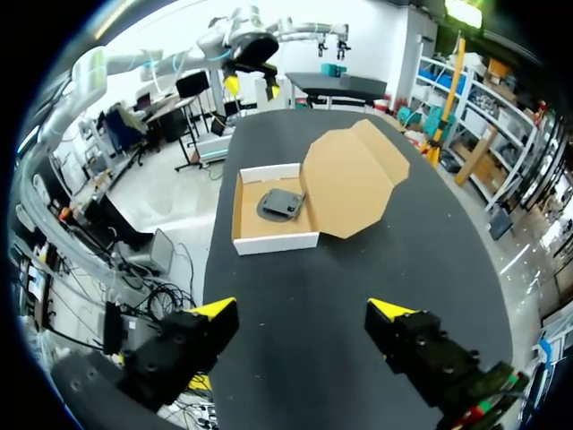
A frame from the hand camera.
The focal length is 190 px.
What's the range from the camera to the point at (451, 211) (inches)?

About 16.0in

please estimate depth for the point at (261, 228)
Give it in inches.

About 14.2in

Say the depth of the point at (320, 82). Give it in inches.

About 49.1in

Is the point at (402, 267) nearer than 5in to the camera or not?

No

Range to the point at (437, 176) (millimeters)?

About 497mm

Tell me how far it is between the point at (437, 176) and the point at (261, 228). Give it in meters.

About 0.590m

